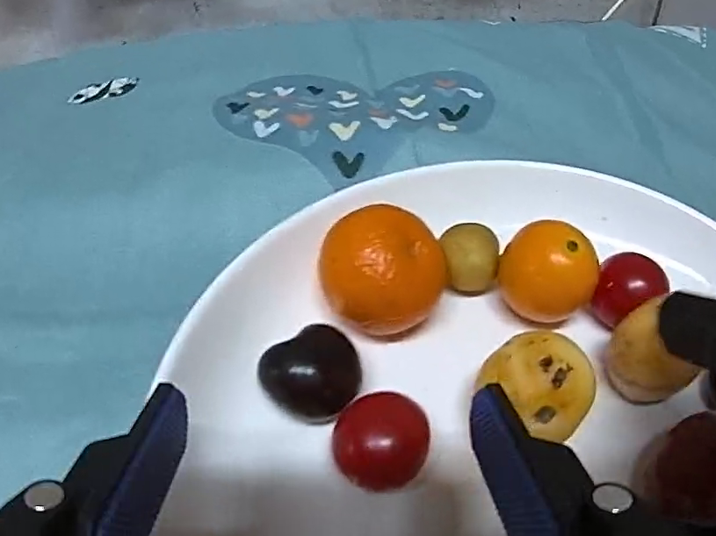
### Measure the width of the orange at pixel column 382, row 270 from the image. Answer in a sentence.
It measures about 44 millimeters.

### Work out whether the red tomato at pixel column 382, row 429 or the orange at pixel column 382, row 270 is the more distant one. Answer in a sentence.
The orange is the farther one.

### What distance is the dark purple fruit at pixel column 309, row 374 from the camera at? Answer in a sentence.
The dark purple fruit at pixel column 309, row 374 sits about 161 millimeters away.

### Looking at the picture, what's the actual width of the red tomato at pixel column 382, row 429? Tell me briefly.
About 28 millimeters, judging by the image.

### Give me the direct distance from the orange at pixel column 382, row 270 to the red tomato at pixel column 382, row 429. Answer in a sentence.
I'd say 54 millimeters.

